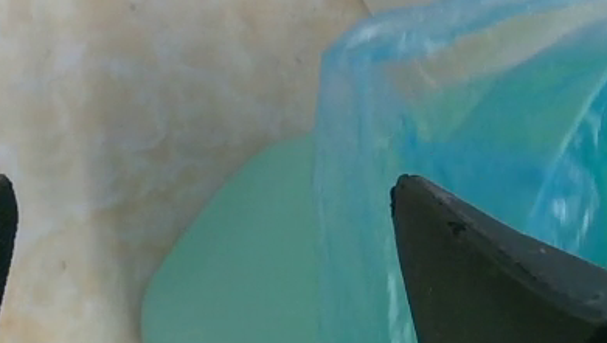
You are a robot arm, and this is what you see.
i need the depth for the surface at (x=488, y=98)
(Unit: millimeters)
The depth of the surface at (x=488, y=98) is 230 millimeters.

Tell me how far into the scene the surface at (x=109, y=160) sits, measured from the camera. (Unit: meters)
The estimated depth of the surface at (x=109, y=160) from the camera is 0.393 meters.

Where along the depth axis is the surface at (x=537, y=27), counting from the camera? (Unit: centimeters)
The distance between the lens and the surface at (x=537, y=27) is 25.0 centimeters.

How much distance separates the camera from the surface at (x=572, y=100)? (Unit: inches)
Looking through the camera, the surface at (x=572, y=100) is about 8.8 inches away.

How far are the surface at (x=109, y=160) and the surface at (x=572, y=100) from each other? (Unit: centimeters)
Between the surface at (x=109, y=160) and the surface at (x=572, y=100), the distance is 26.3 centimeters.

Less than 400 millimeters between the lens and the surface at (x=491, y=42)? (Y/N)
Y

